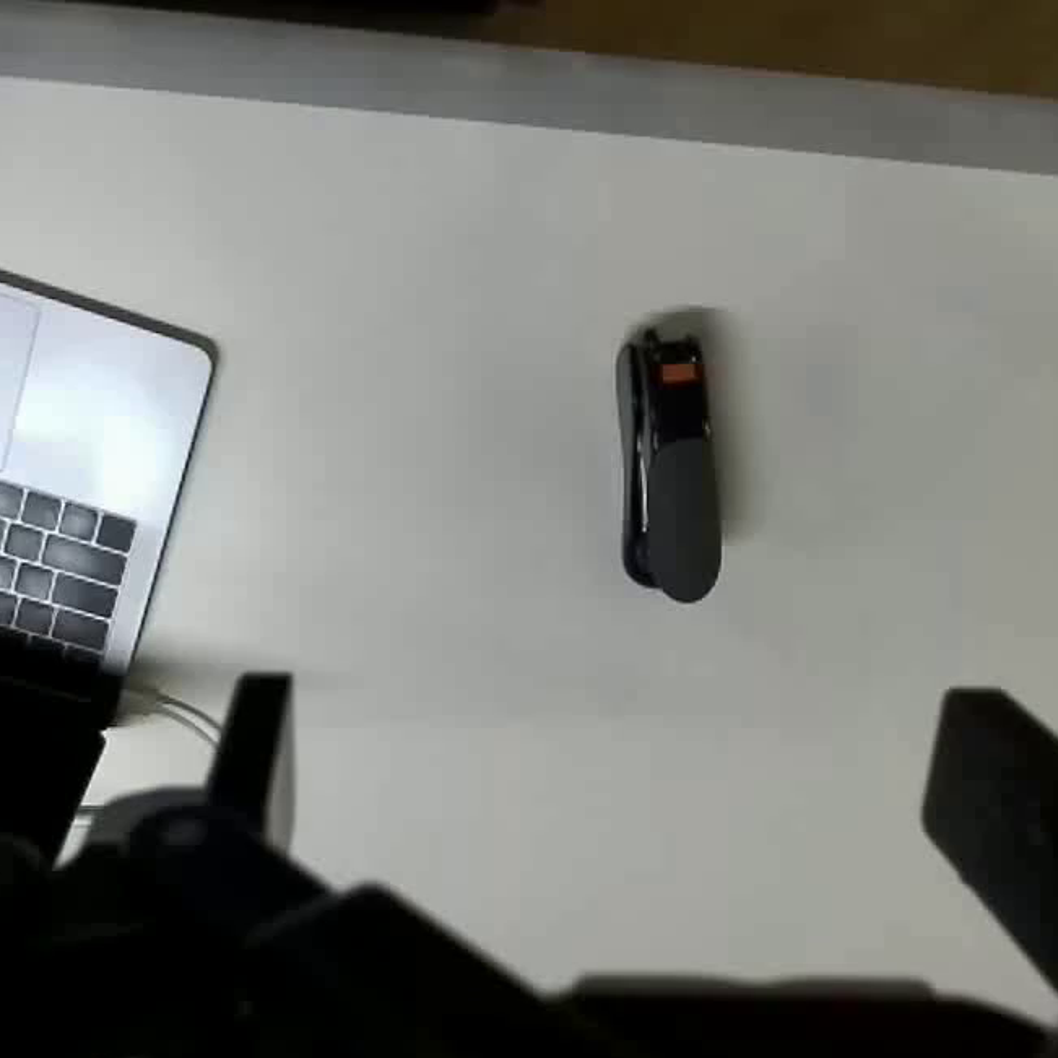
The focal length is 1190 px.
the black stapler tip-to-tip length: 125 mm
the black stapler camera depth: 578 mm
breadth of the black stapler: 43 mm
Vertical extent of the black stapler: 46 mm
